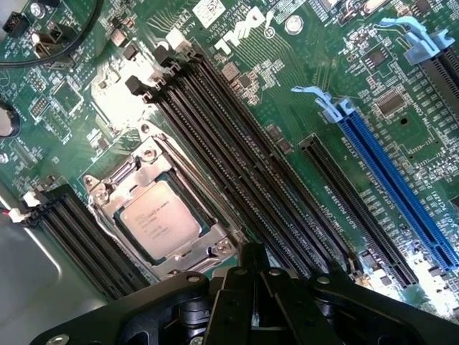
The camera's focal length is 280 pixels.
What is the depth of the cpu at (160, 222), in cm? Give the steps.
True span: about 3.9 cm
Opposite edges: (139, 196), (180, 246)
Span in the image = sqrt((180 - 139)^2 + (246 - 196)^2) = 65 px
Depth = focal length * true span / span in the image = 280 * 3.9 / 65 = 16.8 cm
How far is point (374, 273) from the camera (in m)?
0.152
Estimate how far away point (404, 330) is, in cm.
7.5
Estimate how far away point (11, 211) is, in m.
0.183
